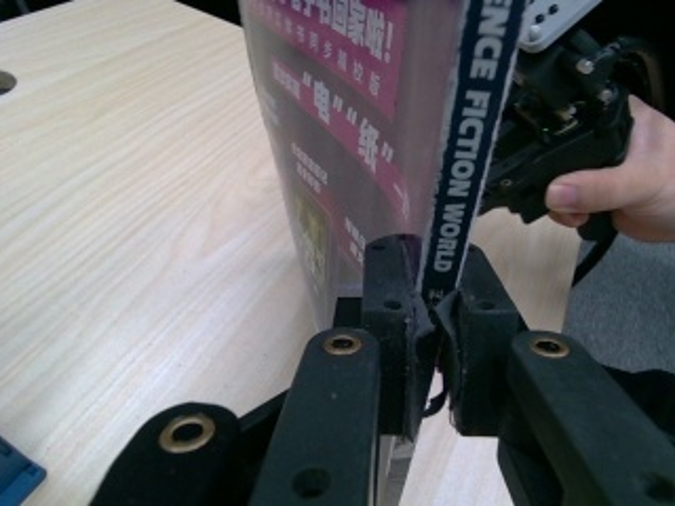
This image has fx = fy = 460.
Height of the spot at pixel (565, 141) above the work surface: 137 millimeters
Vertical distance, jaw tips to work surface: 166 millimeters
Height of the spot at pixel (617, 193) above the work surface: 123 millimeters
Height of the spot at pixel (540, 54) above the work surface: 169 millimeters
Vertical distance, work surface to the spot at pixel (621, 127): 146 millimeters
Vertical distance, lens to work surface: 253 millimeters
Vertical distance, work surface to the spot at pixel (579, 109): 147 millimeters
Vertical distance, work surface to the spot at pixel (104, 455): 0 millimeters
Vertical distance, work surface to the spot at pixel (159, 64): 0 millimeters
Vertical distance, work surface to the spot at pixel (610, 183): 127 millimeters
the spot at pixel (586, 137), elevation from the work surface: 141 millimeters
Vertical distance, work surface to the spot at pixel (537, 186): 115 millimeters
